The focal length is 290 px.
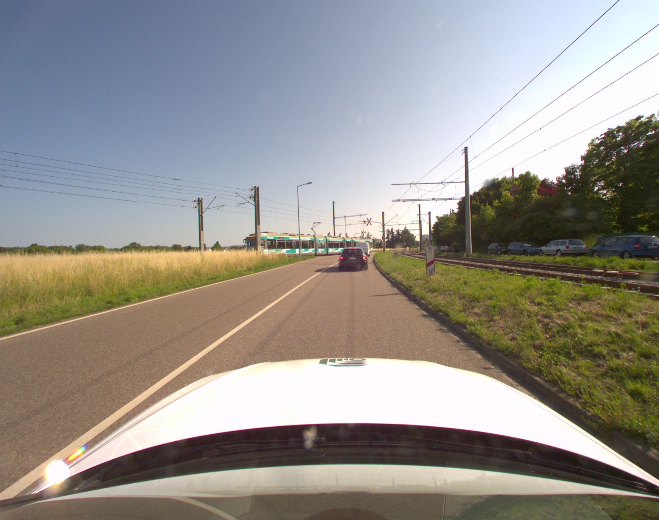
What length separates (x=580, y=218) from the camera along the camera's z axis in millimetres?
30426

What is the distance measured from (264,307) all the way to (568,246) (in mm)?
25120

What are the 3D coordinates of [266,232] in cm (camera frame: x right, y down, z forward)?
(-820, -362, 3777)

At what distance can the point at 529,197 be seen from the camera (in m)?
32.7

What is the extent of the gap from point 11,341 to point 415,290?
8607mm

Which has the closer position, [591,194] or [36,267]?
[36,267]

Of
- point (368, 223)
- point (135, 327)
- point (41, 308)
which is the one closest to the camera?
point (135, 327)

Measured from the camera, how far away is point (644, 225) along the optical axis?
92.3 ft

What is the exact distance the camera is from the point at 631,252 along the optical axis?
54.2 feet

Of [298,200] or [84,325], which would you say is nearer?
[84,325]

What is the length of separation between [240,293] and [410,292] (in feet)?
17.9

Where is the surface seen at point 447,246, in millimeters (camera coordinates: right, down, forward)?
(26233, -2880, 63080)

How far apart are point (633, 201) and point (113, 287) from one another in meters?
43.5

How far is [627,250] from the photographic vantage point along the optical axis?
16.8 m

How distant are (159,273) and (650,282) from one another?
1660 centimetres

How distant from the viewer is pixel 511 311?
188 inches

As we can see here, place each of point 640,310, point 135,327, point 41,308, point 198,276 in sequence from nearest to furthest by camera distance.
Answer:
point 640,310
point 135,327
point 41,308
point 198,276

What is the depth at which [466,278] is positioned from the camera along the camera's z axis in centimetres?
775

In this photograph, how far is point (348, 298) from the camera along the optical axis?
330 inches

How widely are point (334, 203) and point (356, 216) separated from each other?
18.8 feet

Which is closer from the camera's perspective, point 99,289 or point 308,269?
point 99,289

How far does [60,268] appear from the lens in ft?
35.0

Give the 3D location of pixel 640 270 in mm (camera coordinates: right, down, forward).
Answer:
(11514, 370, 10286)
